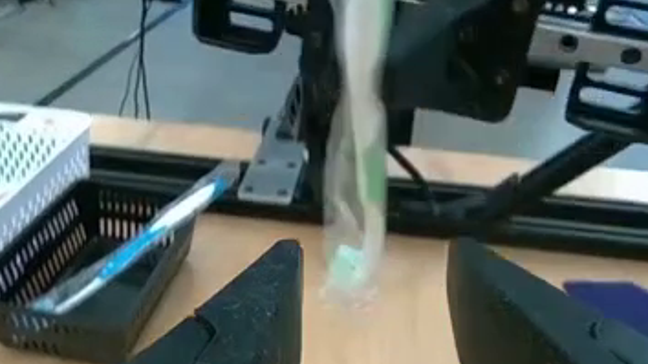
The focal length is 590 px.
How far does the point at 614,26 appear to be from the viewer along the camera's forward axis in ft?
0.652

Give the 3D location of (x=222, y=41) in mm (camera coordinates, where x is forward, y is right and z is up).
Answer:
(241, -42, 58)

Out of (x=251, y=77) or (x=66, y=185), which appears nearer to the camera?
(x=66, y=185)

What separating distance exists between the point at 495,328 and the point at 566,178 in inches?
17.50

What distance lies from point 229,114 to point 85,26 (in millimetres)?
1758

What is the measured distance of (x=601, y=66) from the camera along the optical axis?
0.676 feet

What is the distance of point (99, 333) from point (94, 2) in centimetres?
444.5

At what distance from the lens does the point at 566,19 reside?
8.01 inches

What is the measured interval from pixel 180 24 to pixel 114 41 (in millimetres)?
436

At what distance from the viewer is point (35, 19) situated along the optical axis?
3852mm

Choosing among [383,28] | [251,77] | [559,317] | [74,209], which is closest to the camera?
[559,317]

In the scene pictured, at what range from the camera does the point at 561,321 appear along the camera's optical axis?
74 mm

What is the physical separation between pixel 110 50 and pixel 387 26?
3563mm

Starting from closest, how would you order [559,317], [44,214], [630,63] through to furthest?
[559,317] → [630,63] → [44,214]

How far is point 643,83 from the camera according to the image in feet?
0.675

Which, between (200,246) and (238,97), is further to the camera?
(238,97)

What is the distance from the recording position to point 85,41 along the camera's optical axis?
3531 mm

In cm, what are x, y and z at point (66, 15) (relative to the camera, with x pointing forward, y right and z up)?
(397.0, -176.4, 114.1)

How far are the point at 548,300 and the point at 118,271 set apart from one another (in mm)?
388

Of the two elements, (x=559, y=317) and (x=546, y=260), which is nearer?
(x=559, y=317)

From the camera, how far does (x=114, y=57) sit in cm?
330.1

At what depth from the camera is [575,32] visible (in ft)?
0.649

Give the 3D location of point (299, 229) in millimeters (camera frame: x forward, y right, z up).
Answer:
(532, -23, -42)
